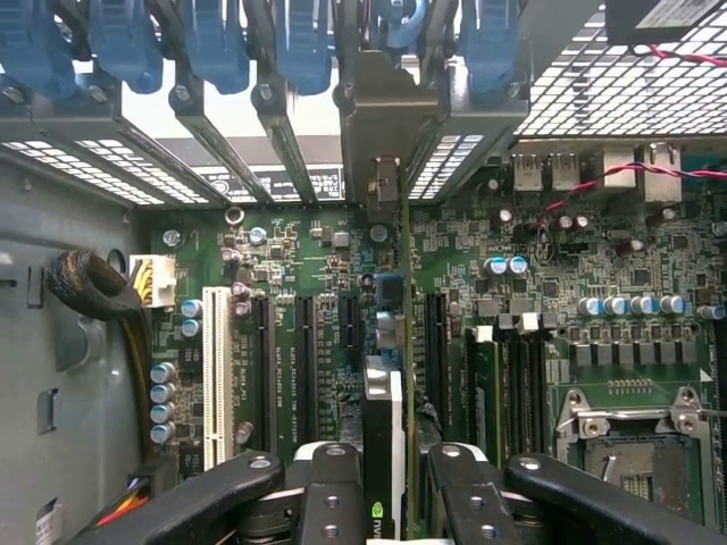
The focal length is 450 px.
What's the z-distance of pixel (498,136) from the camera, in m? 0.125 metres
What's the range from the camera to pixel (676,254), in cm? 22.0 centimetres
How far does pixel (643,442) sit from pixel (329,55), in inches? 8.8 inches
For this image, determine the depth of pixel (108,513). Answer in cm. 16.9 centimetres
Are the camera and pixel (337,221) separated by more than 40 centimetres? no
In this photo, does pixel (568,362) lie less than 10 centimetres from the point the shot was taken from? no
